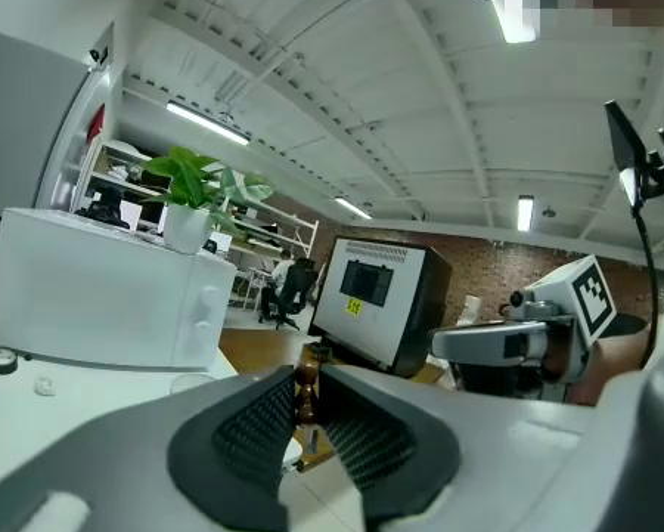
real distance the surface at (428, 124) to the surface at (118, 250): 299cm
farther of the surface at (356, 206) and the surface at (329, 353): The surface at (356, 206)
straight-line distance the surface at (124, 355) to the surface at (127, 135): 440cm
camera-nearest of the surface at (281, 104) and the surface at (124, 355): The surface at (124, 355)
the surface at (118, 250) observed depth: 27cm
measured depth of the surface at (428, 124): 229cm
